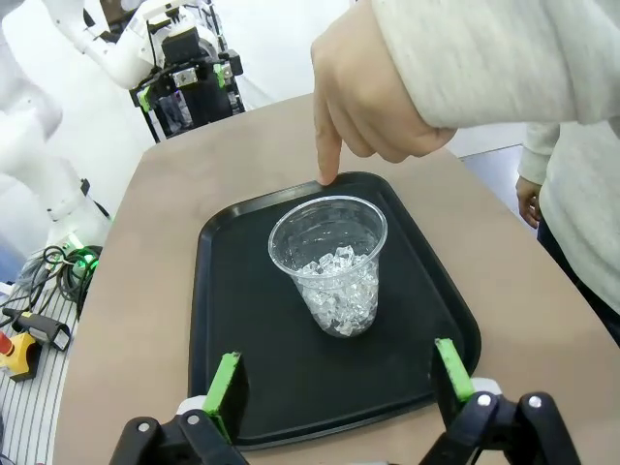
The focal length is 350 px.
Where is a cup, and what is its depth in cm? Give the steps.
Pixel: (325, 242)
Opposite edges: (316, 321), (333, 196)
Span in the image = sqrt((333 - 316)^2 + (321 - 196)^2) = 126 px
Actual span: about 11.0 cm
Depth = focal length * actual span / span in the image = 350 * 11.0 / 126 = 30.6 cm
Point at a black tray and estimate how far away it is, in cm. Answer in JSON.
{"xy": [317, 383], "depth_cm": 28.3}
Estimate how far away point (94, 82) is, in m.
1.253
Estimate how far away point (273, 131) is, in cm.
68.6
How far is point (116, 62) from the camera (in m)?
0.471
